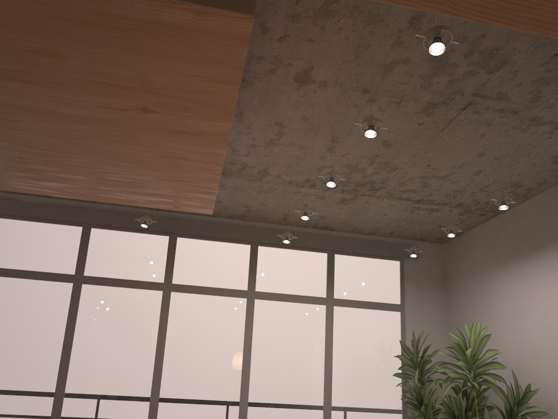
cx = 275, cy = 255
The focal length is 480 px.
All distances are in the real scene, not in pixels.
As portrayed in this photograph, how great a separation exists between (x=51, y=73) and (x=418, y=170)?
3377mm

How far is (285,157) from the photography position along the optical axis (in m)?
4.45

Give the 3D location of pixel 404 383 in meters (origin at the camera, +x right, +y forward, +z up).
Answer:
(1.63, 6.07, -1.60)

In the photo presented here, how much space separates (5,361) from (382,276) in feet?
15.1

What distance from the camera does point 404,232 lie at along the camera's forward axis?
6.29m

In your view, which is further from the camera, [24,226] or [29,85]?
[24,226]

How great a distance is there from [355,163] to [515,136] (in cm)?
134

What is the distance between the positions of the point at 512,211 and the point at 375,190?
1.60m

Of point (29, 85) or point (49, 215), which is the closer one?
point (29, 85)

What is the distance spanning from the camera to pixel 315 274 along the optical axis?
6.20m

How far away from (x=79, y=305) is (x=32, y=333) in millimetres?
567

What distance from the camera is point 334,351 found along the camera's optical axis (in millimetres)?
5996

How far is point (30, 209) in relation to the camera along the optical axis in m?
5.67

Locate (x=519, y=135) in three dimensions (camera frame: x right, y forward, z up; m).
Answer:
(1.95, 3.86, 0.97)

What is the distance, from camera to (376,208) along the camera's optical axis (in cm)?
555

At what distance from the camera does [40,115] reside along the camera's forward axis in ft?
8.07

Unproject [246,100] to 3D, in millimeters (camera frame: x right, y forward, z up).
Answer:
(-219, 3592, 1161)

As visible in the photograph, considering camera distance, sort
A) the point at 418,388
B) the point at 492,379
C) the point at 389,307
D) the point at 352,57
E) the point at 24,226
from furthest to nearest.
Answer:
1. the point at 389,307
2. the point at 24,226
3. the point at 418,388
4. the point at 492,379
5. the point at 352,57

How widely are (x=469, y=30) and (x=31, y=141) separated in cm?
259

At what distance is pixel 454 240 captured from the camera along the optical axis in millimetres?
6427

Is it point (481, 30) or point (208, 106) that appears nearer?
point (208, 106)

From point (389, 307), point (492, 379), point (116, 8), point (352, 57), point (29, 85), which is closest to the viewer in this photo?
point (116, 8)

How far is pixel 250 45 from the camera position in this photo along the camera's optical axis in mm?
3003
